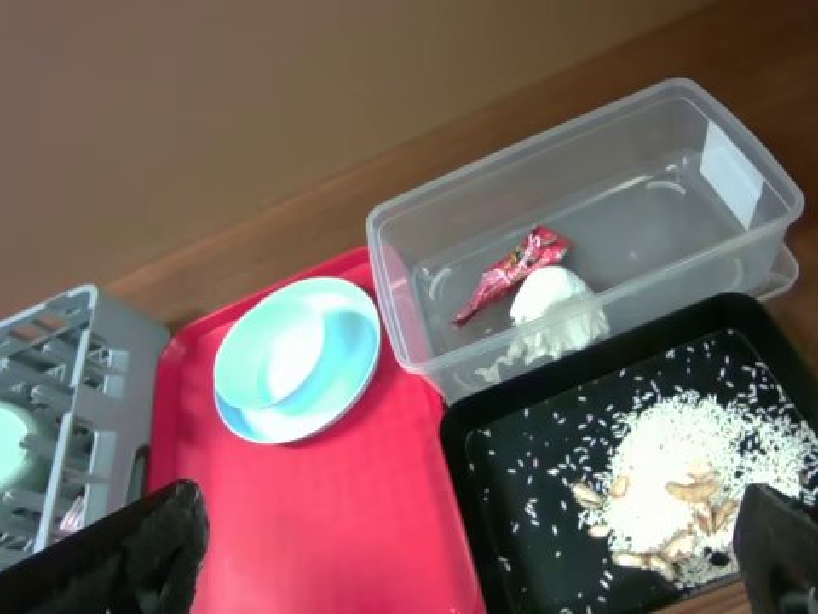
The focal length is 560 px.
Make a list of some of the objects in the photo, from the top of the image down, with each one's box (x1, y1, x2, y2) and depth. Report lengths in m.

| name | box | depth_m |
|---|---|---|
| clear plastic bin | [368, 78, 804, 403] | 0.534 |
| red candy wrapper | [452, 225, 571, 326] | 0.534 |
| red placemat | [150, 247, 482, 614] | 0.461 |
| white crumpled plastic bag | [475, 266, 610, 384] | 0.475 |
| light blue plate | [215, 278, 382, 443] | 0.542 |
| white bowl | [215, 283, 325, 409] | 0.582 |

